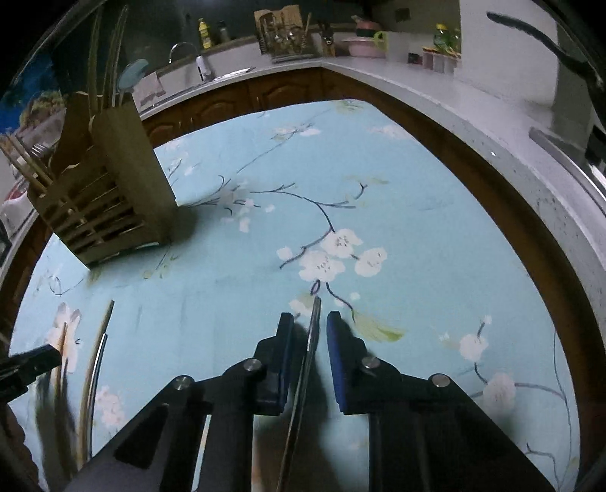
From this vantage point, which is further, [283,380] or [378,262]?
[378,262]

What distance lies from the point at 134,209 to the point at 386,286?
211 mm

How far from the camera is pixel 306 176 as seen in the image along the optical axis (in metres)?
0.220

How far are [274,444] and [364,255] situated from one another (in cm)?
12.8

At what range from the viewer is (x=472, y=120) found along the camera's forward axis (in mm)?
175

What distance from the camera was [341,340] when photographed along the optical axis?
97 mm

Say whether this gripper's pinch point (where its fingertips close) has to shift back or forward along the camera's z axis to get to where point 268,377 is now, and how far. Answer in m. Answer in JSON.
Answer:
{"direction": "back", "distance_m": 0.054}

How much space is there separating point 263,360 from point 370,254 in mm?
101

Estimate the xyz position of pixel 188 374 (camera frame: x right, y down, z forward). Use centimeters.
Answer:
(-7.3, 7.1, 11.8)

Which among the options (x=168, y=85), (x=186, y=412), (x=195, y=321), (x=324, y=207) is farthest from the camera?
(x=168, y=85)

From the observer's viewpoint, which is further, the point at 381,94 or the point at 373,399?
the point at 381,94

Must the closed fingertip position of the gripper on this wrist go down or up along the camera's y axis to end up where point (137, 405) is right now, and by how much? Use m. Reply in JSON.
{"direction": "down", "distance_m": 0.063}

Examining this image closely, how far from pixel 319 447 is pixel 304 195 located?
0.188 meters

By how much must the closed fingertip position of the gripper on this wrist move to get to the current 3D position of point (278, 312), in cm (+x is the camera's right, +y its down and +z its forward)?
(-1.8, -0.5, 0.8)

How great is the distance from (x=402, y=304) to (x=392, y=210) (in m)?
0.083

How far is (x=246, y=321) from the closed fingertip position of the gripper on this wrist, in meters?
0.038

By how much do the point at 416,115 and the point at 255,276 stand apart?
34.1cm

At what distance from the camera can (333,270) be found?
149mm

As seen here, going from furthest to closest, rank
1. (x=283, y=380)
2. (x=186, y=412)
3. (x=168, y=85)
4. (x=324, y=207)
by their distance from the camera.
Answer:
(x=168, y=85), (x=324, y=207), (x=283, y=380), (x=186, y=412)

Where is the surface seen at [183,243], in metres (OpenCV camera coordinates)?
(-0.111, -0.015, 0.189)

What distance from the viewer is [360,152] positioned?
23.9 centimetres

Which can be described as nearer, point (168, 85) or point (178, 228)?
point (178, 228)

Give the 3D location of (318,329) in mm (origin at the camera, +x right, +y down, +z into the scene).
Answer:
(7, 39, 127)

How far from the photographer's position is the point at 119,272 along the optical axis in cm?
18.1

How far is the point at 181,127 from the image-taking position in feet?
3.127

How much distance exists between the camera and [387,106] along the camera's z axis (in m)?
0.374

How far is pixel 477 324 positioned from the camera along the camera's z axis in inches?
4.32
